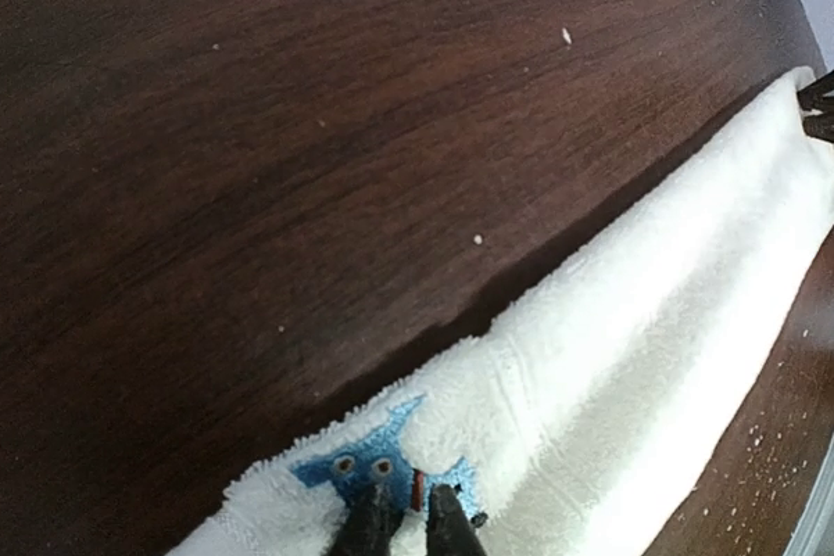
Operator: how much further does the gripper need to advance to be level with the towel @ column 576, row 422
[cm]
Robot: roughly 2.8 centimeters
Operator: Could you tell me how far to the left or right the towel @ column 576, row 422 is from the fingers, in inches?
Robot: right: 1.9 inches
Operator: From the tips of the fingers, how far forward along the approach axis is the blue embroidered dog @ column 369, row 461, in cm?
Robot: roughly 0.6 centimeters
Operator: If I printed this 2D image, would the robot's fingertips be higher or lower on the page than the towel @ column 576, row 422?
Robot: lower
